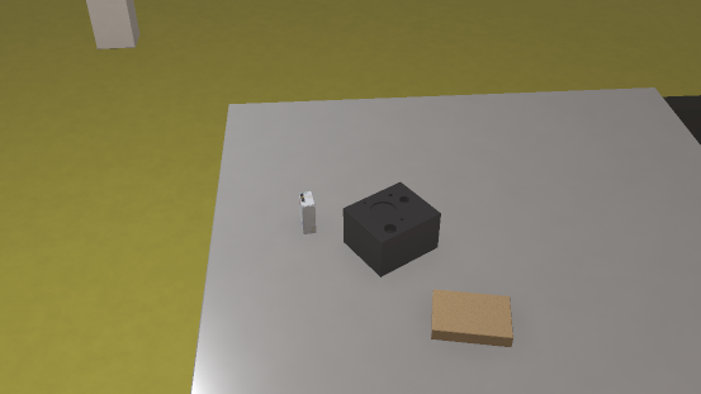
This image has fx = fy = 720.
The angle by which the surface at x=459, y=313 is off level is 0°.
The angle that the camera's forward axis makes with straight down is 51°.
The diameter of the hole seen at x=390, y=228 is 2.1 cm.
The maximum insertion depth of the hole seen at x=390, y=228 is 1.2 cm.
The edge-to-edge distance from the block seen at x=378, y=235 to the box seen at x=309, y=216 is 4.9 cm.
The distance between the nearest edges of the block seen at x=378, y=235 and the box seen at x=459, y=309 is 7.8 cm.
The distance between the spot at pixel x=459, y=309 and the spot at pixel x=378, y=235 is 15.8 cm.
